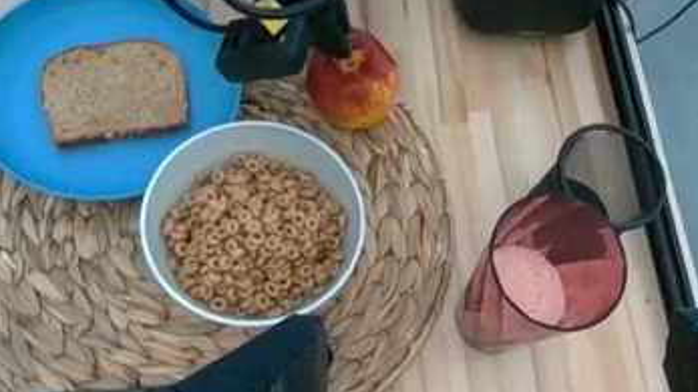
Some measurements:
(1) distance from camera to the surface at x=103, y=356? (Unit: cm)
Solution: About 49.3 cm
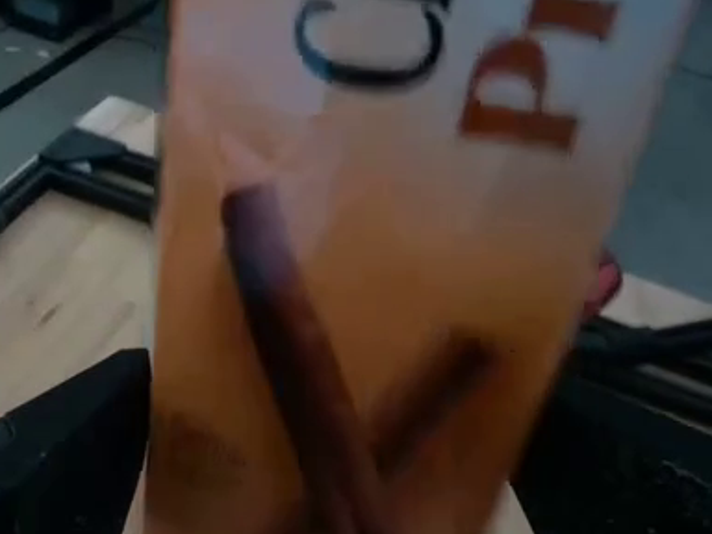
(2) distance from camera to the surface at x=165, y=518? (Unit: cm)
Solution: About 8.9 cm
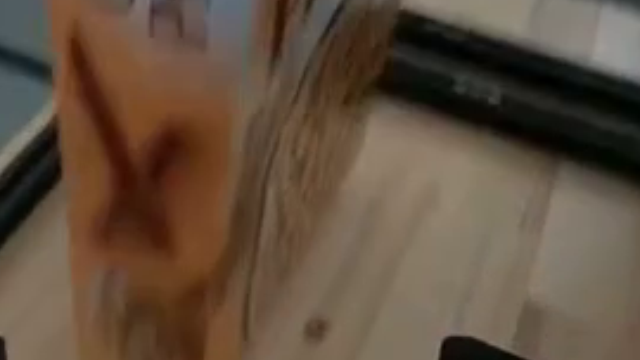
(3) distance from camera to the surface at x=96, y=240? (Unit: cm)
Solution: About 24.2 cm
